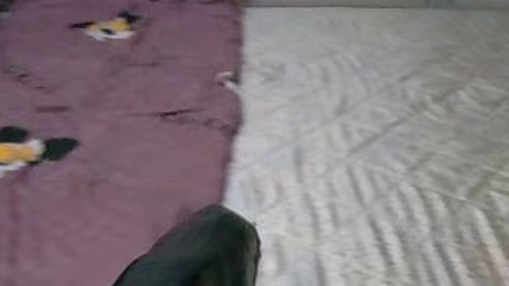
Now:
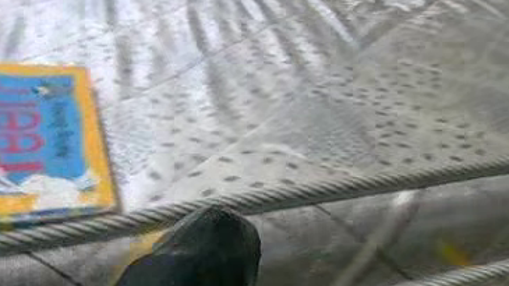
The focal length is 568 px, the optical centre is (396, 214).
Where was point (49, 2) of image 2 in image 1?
[273, 284]
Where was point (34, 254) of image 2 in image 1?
out of view
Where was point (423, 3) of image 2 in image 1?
out of view
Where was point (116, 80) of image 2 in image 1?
out of view
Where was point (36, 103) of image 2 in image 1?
out of view
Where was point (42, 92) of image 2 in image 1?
out of view
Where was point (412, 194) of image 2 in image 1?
out of view
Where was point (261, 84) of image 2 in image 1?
out of view
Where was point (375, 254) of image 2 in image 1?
out of view
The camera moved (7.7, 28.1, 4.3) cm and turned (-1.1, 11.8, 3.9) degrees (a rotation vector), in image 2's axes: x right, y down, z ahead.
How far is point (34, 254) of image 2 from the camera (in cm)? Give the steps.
In image 1: out of view, so can't triangulate
Estimated depth ≈ 27.8 cm
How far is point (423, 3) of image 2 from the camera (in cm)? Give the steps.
In image 1: out of view, so can't triangulate
Estimated depth ≈ 70.3 cm
